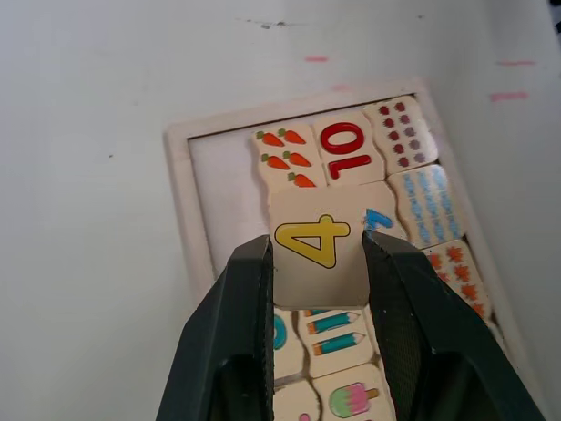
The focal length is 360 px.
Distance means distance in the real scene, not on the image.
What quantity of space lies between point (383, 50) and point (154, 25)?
117mm

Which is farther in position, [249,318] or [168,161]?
[168,161]

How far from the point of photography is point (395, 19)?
0.614 feet

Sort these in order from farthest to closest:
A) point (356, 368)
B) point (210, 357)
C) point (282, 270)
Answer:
point (356, 368) > point (282, 270) > point (210, 357)

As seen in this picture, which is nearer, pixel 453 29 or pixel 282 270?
pixel 282 270

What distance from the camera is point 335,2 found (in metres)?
0.19

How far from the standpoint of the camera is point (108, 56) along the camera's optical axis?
0.17 m

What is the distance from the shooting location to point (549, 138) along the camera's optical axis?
176mm

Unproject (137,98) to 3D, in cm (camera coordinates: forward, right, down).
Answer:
(16.9, -6.8, -5.3)

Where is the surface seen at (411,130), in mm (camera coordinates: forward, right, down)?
(168, 62, -38)

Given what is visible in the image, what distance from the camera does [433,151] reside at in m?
0.17

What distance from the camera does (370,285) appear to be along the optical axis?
0.307 feet

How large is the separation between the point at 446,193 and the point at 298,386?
105mm

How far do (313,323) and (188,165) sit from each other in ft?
0.29

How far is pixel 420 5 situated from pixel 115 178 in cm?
18.0

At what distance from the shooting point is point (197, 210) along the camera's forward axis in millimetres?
156

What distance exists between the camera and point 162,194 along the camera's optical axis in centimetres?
16.0

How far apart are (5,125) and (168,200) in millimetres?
84

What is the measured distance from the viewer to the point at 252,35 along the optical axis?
18.0 centimetres

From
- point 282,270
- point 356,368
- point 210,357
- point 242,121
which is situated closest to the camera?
point 210,357

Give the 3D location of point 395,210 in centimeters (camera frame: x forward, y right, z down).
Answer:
(15.8, 5.1, 0.0)

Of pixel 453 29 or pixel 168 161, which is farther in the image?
pixel 453 29
